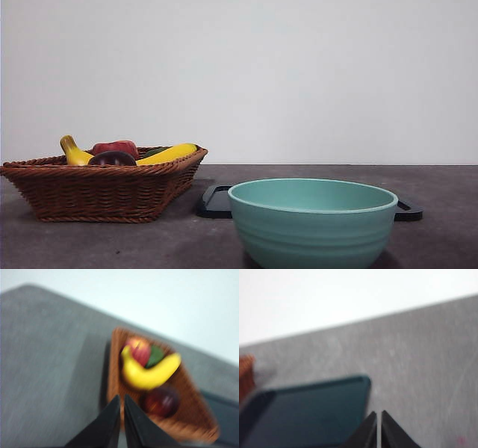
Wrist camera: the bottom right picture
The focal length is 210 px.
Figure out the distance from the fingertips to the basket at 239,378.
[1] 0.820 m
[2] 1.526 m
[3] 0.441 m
3
